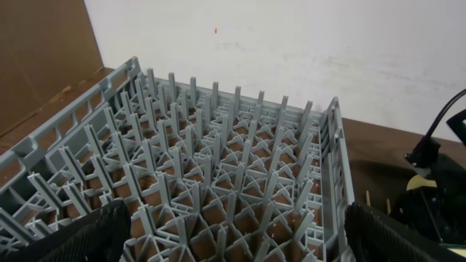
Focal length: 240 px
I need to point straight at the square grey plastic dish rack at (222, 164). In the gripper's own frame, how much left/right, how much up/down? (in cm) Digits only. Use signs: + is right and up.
(-2.4, -18.3)
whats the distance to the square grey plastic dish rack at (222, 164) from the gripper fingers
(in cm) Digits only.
36.0
